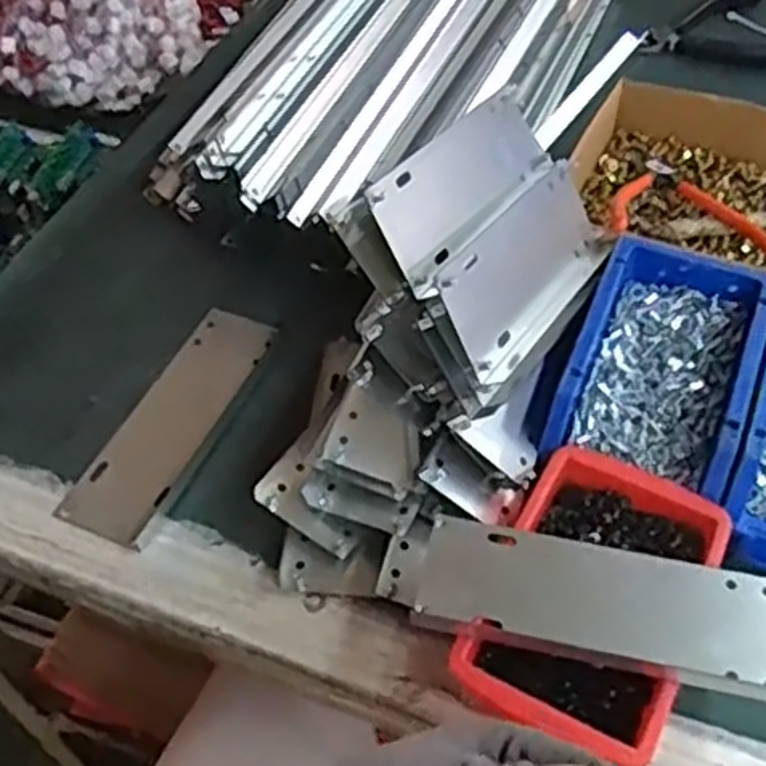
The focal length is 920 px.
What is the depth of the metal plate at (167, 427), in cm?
58.9
